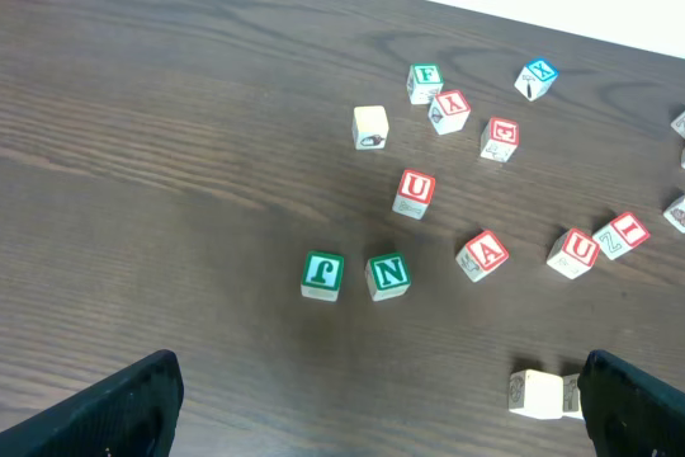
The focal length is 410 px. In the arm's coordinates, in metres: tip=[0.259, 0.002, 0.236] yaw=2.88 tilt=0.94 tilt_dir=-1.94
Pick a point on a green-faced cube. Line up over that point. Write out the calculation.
Green-faced cube: at (321, 278)
Spot straight below the gripper: (326, 420)
Error right in the image ~ -0.012 m
Error up in the image ~ 0.101 m
Image right, in the arm's axes = (cos(yaw), sin(yaw)) = (cos(2.88), sin(2.88)) = (-0.966, 0.259)
Image up, in the arm's axes = (-sin(yaw), cos(yaw)) = (-0.259, -0.966)
Move = error right * image right + error up * image up = -0.012 * (-0.966, 0.259) + 0.101 * (-0.259, -0.966) = (-0.015, -0.101) m
Target = tip + move = (0.259, 0.002) + (-0.015, -0.101) = (0.244, -0.099) m
Distance to move = sqrt((-0.015)**2 + (-0.101)**2) = 0.102 m
Lined up already (within 0.02 m)? 0.102 >= 0.02, so no
